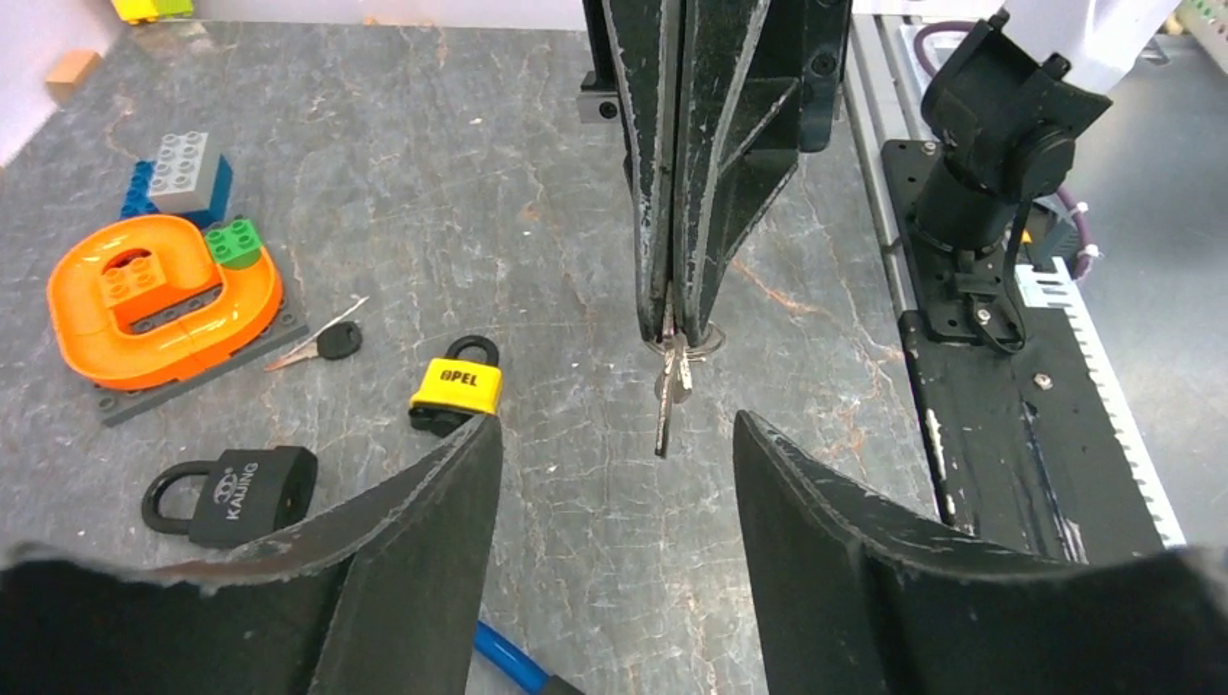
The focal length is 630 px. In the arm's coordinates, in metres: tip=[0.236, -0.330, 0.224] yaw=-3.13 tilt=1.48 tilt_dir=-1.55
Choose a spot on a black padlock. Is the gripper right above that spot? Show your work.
Black padlock: at (249, 491)
Where the gripper would land: (637, 616)
Gap right in the picture ≈ -0.204 m
Gap up in the picture ≈ 0.056 m
Picture right, in the arm's axes = (cos(yaw), sin(yaw)) = (cos(-3.13), sin(-3.13)) = (-1.000, -0.012)
Picture up, in the arm's axes = (-sin(yaw), cos(yaw)) = (0.012, -1.000)
Move = gap right · picture right + gap up · picture up = -0.204 · (-1.000, -0.012) + 0.056 · (0.012, -1.000) = (0.205, -0.054) m
Target = tip + move = (0.236, -0.330) + (0.205, -0.054) = (0.441, -0.384) m
Distance to move = √(0.205² + (-0.054)²) = 0.212 m
Lined up (within 0.02 m)? 0.212 ≥ 0.02, so no
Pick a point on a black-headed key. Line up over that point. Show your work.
Black-headed key: at (336, 343)
Where the gripper would land: (637, 616)
Gap right in the picture ≈ -0.195 m
Gap up in the picture ≈ 0.166 m
Picture right, in the arm's axes = (cos(yaw), sin(yaw)) = (cos(-3.13), sin(-3.13)) = (-1.000, -0.012)
Picture up, in the arm's axes = (-sin(yaw), cos(yaw)) = (0.012, -1.000)
Move = gap right · picture right + gap up · picture up = -0.195 · (-1.000, -0.012) + 0.166 · (0.012, -1.000) = (0.197, -0.164) m
Target = tip + move = (0.236, -0.330) + (0.197, -0.164) = (0.433, -0.494) m
Distance to move = √(0.197² + (-0.164)²) = 0.256 m
Lined up before the move (within 0.02 m)? 0.256 ≥ 0.02, so no
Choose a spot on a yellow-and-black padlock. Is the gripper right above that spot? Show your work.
Yellow-and-black padlock: at (455, 388)
Where the gripper would land: (637, 616)
Gap right in the picture ≈ -0.104 m
Gap up in the picture ≈ 0.119 m
Picture right, in the arm's axes = (cos(yaw), sin(yaw)) = (cos(-3.13), sin(-3.13)) = (-1.000, -0.012)
Picture up, in the arm's axes = (-sin(yaw), cos(yaw)) = (0.012, -1.000)
Move = gap right · picture right + gap up · picture up = -0.104 · (-1.000, -0.012) + 0.119 · (0.012, -1.000) = (0.105, -0.118) m
Target = tip + move = (0.236, -0.330) + (0.105, -0.118) = (0.341, -0.448) m
Distance to move = √(0.105² + (-0.118)²) = 0.158 m
Lined up (within 0.02 m)? 0.158 ≥ 0.02, so no
